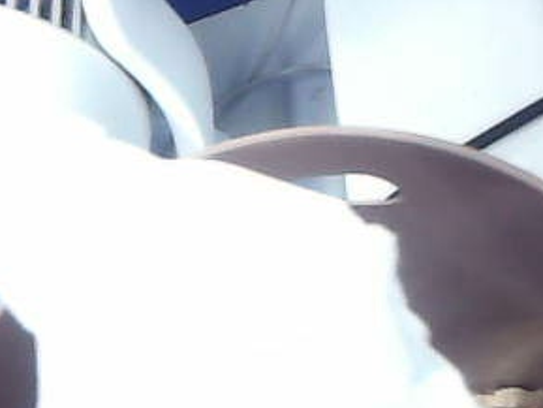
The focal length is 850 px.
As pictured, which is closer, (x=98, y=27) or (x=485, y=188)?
(x=485, y=188)

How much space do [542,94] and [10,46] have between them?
0.270m

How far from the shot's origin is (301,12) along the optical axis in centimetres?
57.9

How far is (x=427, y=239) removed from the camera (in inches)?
9.50

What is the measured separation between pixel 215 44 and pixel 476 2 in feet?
0.663

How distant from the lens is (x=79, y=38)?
380mm

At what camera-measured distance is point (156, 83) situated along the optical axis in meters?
0.408

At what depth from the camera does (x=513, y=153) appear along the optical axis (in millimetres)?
452

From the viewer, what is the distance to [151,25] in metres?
0.407

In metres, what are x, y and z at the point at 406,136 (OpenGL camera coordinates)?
(0.030, 0.015, -0.192)

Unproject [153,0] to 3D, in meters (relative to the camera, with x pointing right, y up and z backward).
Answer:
(-0.057, 0.098, -0.415)

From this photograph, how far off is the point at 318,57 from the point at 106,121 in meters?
0.212

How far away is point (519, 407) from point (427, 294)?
0.328ft

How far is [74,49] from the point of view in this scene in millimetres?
374

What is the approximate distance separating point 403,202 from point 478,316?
8.5cm

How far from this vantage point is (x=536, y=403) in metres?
0.350

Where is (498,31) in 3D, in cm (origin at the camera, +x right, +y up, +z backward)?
(12.7, 9.6, -48.2)

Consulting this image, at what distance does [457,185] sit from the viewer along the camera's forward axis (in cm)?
20.1

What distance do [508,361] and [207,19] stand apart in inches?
15.48
